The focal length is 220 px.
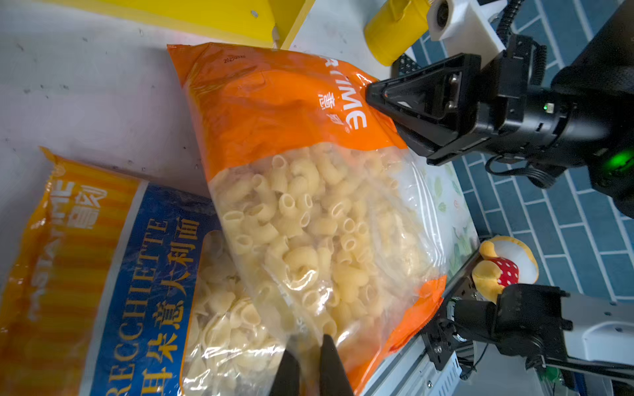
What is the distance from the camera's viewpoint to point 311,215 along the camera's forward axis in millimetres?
117

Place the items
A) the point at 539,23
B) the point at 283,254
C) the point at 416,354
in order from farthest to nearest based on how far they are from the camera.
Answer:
1. the point at 539,23
2. the point at 416,354
3. the point at 283,254

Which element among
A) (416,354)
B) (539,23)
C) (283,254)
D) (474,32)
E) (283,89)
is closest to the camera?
(283,254)

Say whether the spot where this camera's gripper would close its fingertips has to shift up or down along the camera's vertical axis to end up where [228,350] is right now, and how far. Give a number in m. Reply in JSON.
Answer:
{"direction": "down", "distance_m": 0.038}

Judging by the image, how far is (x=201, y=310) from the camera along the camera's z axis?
155 mm

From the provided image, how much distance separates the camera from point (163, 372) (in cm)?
13.7

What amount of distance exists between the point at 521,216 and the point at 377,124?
1.987 ft

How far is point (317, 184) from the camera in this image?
127 millimetres

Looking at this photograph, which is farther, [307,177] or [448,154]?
[448,154]

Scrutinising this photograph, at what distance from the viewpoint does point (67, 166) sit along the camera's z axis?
0.15m

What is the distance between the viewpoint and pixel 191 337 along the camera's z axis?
148 millimetres

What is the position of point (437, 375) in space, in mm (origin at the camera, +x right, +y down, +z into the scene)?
(210, 241, 361)

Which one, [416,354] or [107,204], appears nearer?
[107,204]

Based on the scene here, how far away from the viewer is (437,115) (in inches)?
6.73

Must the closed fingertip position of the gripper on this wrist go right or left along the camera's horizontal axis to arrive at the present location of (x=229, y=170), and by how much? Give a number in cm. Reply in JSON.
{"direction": "left", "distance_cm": 4.1}

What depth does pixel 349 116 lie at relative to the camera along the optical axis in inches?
6.32

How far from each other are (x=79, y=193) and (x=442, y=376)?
506mm

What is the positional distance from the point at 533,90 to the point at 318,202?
7.22 inches

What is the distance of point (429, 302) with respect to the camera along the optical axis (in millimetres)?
143

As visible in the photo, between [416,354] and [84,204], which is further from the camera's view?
[416,354]

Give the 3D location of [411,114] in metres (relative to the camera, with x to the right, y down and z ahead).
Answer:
(0.083, -0.076, 0.178)

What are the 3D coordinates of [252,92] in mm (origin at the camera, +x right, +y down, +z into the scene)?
(-36, -74, 141)

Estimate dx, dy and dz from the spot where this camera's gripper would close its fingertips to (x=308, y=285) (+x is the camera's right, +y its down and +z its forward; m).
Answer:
(0.001, -0.022, 0.005)

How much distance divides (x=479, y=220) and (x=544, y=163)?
51.6 cm

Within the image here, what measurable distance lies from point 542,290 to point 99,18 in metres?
0.59

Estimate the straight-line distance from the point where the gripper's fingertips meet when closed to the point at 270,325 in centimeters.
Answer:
1.8

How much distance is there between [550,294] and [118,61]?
56.2 cm
